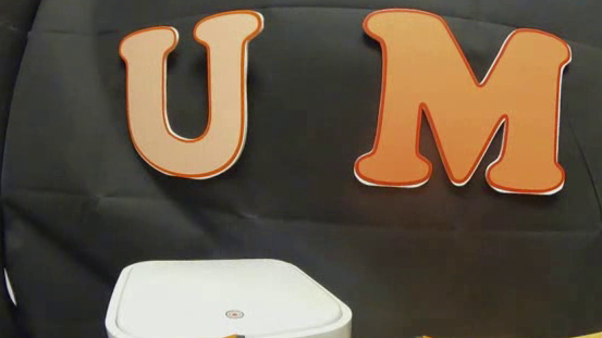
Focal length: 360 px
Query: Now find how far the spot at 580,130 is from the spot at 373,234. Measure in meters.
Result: About 0.437 m
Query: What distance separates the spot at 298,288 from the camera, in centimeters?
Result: About 35.4 cm
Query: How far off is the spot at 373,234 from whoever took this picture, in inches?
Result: About 22.7 in
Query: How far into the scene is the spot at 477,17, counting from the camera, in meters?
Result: About 0.488 m
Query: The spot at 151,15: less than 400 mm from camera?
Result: No
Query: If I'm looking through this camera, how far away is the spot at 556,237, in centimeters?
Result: About 51.3 cm
